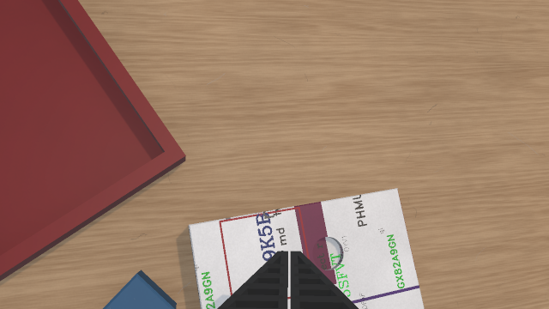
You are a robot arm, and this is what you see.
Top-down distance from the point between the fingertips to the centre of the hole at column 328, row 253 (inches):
1.1
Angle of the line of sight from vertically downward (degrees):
16
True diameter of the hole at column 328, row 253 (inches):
0.6
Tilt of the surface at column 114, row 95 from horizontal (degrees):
0
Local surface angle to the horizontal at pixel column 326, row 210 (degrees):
0
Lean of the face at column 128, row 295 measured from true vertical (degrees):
90
